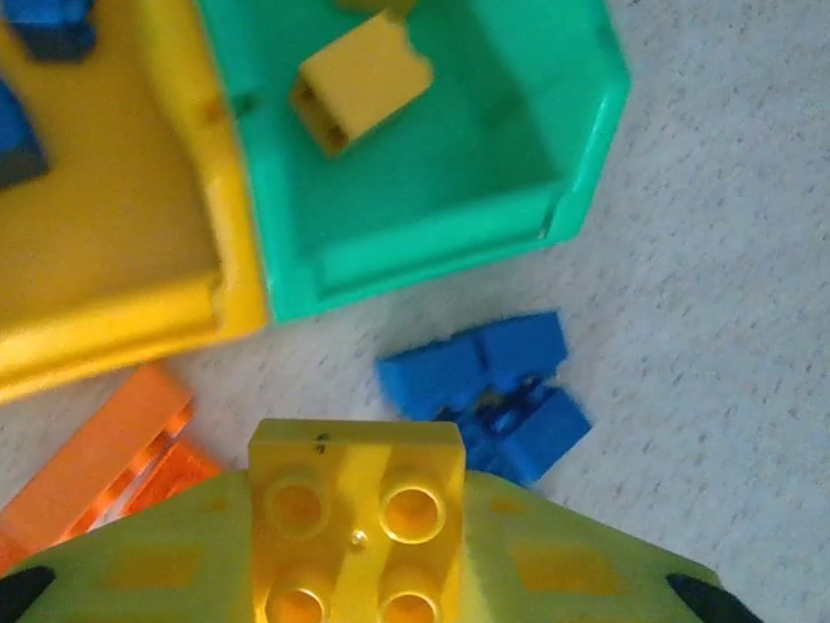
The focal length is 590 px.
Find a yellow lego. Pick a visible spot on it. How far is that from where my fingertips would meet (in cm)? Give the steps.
Where the fingertips would meet: pixel (356, 507), depth: about 9.3 cm
Yellow lego: pixel (370, 74), depth: about 20.6 cm
Forward = object depth - fingertip depth = 20.6 - 9.3 = 11.3 cm
Right of the fingertips: about 0.6 cm
Down from the fingertips: about -11.1 cm
Straight-line distance = sqrt(forward^2 + right^2 + down^2) = sqrt(11.3^2 + 0.6^2 + (-11.1)^2) = 15.9 cm
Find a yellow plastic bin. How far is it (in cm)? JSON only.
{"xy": [113, 262], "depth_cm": 21.4}
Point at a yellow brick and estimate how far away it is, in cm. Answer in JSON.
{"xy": [357, 500], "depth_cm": 8.3}
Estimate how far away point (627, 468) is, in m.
0.251
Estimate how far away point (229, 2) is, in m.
0.154
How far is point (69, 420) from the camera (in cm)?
21.0
